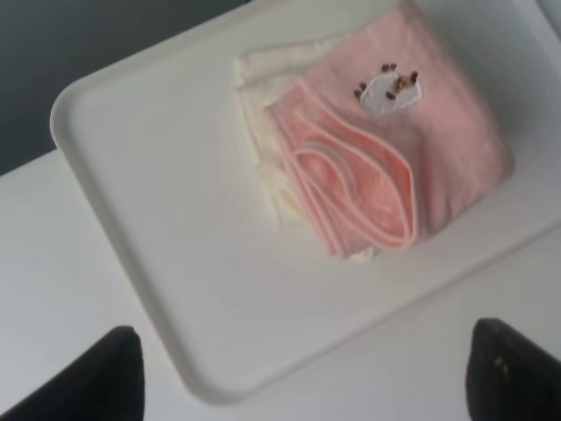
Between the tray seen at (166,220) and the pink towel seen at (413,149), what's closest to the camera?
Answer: the pink towel
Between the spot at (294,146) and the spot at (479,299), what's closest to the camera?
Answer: the spot at (294,146)
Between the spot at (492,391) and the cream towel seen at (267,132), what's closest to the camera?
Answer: the spot at (492,391)
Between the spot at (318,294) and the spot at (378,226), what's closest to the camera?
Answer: the spot at (378,226)
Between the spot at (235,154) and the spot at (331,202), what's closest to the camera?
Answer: the spot at (331,202)
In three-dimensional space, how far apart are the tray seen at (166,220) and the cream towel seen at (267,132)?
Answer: 97 mm
